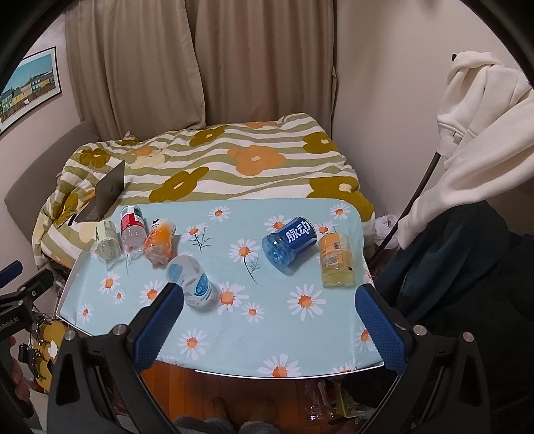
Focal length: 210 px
(1) which way does the blue bottle located at (280, 246) need to move to get to the white cup-like bottle located at (184, 270)? left or right?
Solution: left
(2) Suppose the fingers open to 0.1 meters. Is the blue bottle located at (280, 246) narrow enough to slip between them? (Y/N)
Solution: Y
